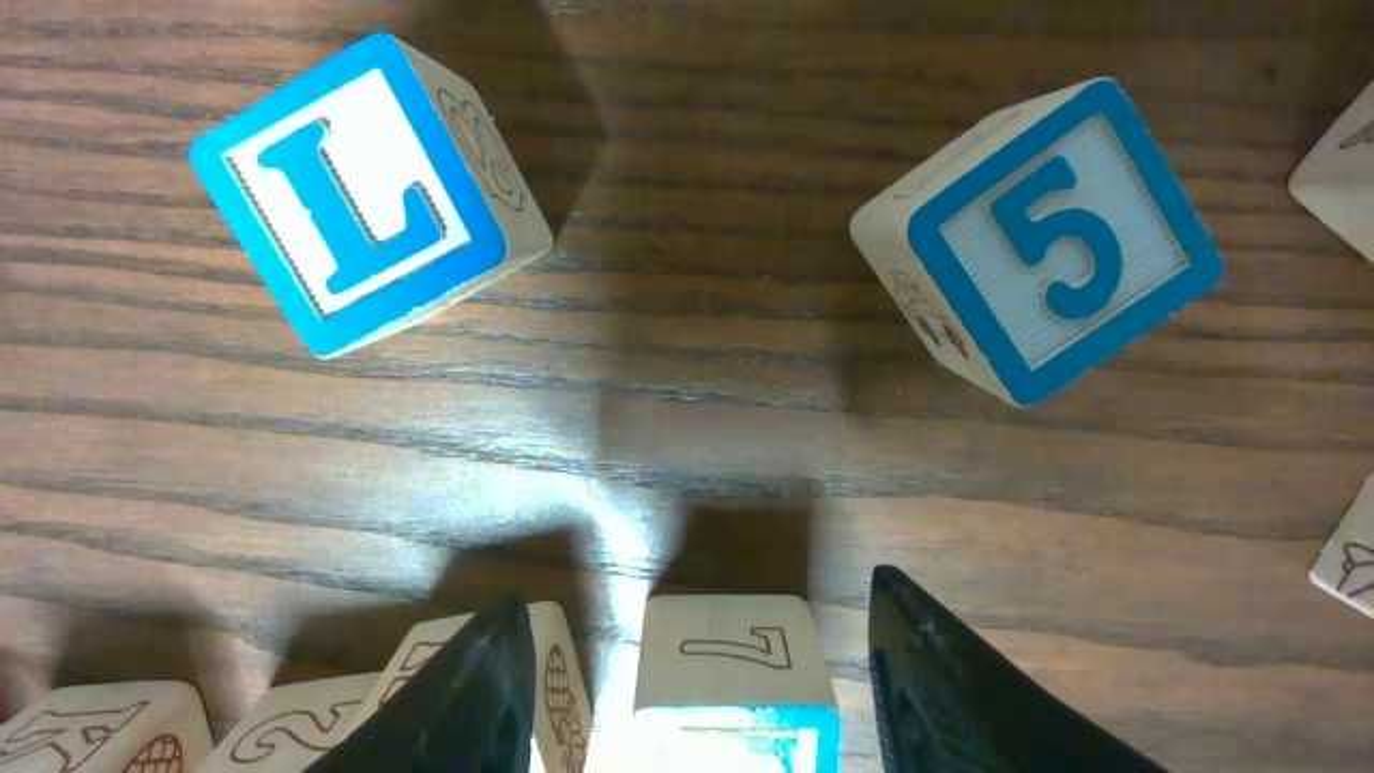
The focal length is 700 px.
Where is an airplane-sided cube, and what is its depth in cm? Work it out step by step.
Location: (737, 711)
Endpoints: (638, 683), (831, 683)
Span in pixels = 831 - 638 = 193 px
Physical span ≈ 2.9 cm
Distance from the camera = focal length × physical span / span in pixels = 700 × 2.9 / 193 = 10.5 cm
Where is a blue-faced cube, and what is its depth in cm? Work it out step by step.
Location: (359, 174)
Endpoints: (303, 76), (439, 310)
Span in pixels = √((439 - 303)² + (310 - 76)²) = 271 px
Physical span ≈ 3.1 cm
Distance from the camera = focal length × physical span / span in pixels = 700 × 3.1 / 271 = 8.0 cm
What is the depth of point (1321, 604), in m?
0.127
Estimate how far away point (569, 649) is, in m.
0.129
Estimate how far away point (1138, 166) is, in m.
0.082
